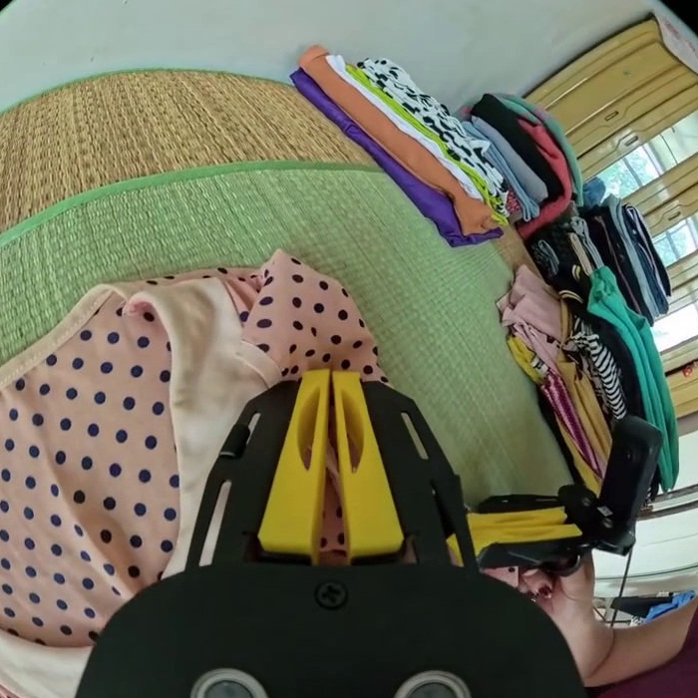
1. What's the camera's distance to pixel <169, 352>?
I'd say 16.9 cm.
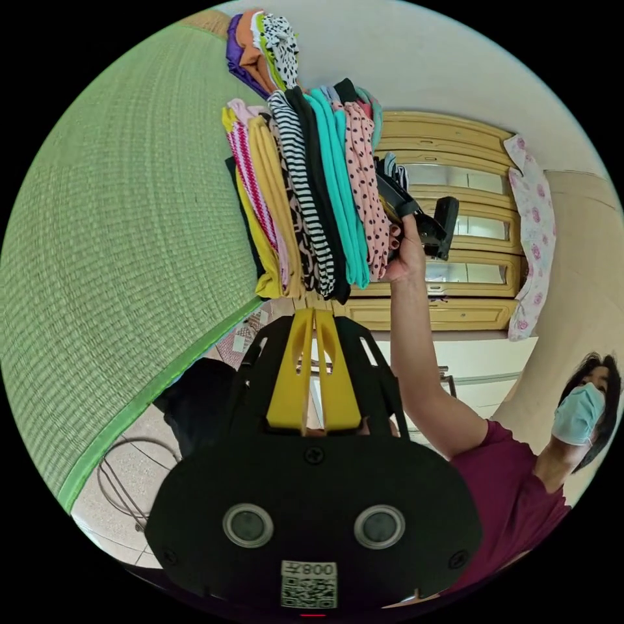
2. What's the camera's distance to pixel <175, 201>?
I'd say 19.8 cm.
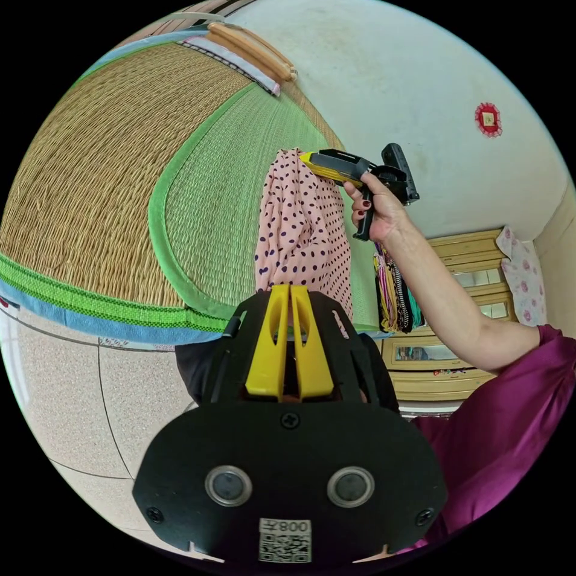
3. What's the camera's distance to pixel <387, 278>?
I'd say 99.9 cm.
